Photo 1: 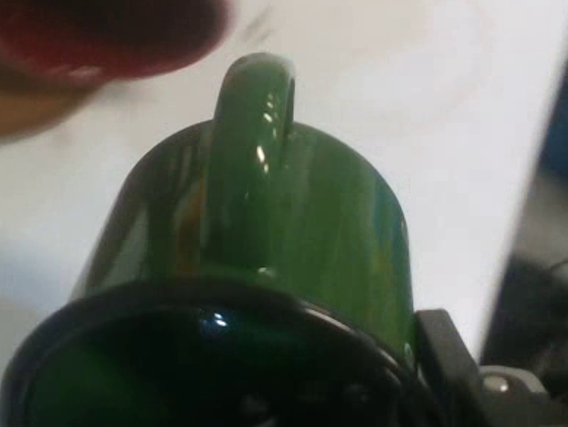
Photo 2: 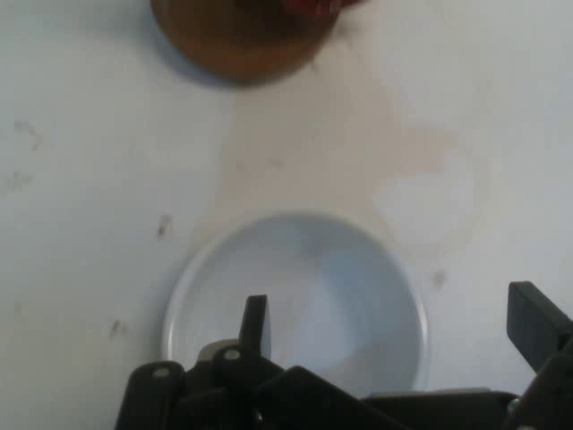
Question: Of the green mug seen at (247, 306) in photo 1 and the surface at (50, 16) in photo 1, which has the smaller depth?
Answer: green mug seen at (247, 306) in photo 1

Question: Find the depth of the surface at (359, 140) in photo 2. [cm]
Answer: 39.8

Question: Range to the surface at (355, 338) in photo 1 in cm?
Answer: 13.8

